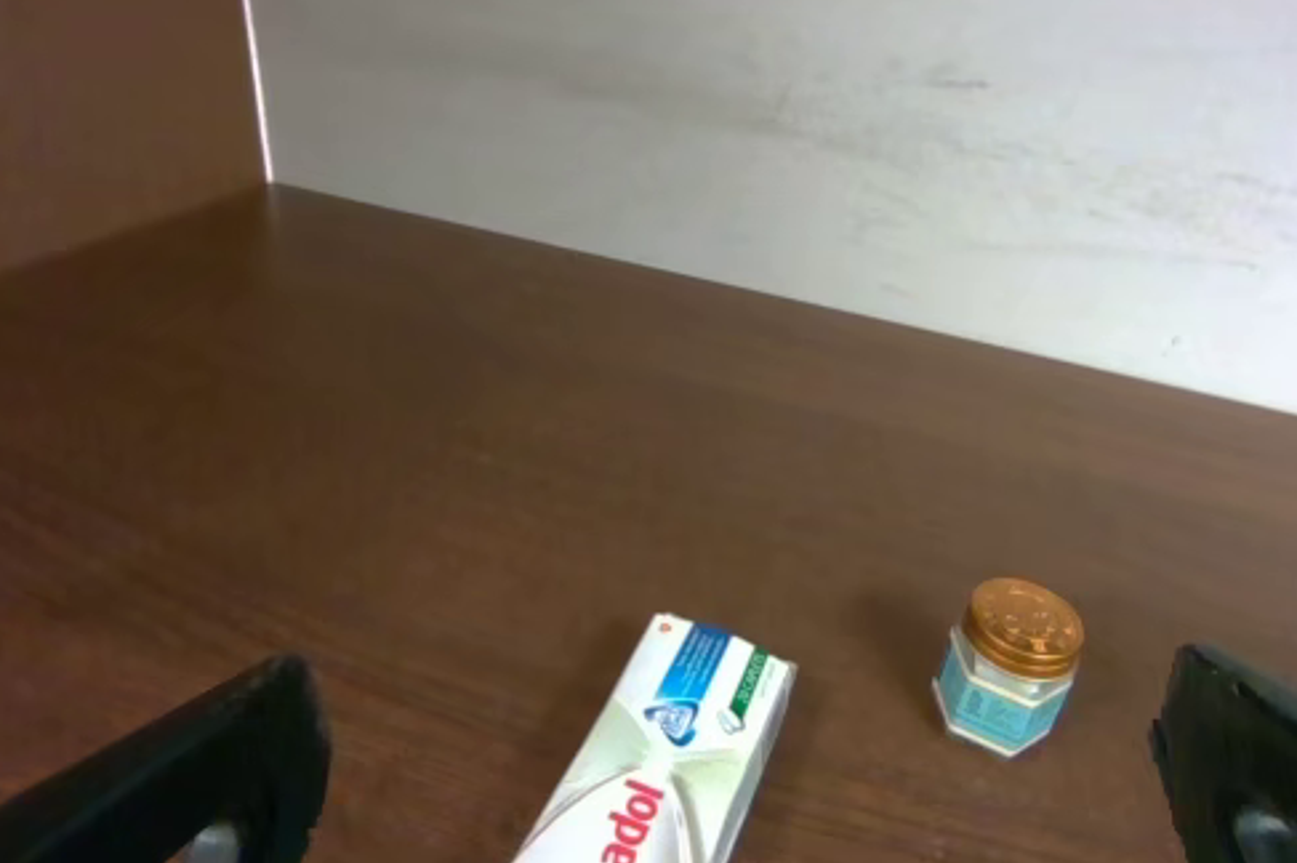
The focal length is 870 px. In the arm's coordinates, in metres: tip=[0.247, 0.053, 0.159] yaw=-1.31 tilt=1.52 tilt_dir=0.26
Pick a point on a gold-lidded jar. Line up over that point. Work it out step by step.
Gold-lidded jar: at (1018, 637)
Spot straight below the gripper: below the picture
Offset right in the picture ≈ 0.108 m
Offset up in the picture ≈ 0.146 m
Picture right, in the arm's axes = (cos(yaw), sin(yaw)) = (cos(-1.31), sin(-1.31)) = (0.258, -0.966)
Picture up, in the arm's axes = (-sin(yaw), cos(yaw)) = (0.966, 0.258)
Move = offset right × picture right + offset up × picture up = 0.108 × (0.258, -0.966) + 0.146 × (0.966, 0.258) = (0.169, -0.067) m
Target = tip + move = (0.247, 0.053) + (0.169, -0.067) = (0.416, -0.014) m
Distance to move = √(0.169² + (-0.067)²) = 0.182 m
Lined up already (within 0.02 m)? 0.182 ≥ 0.02, so no
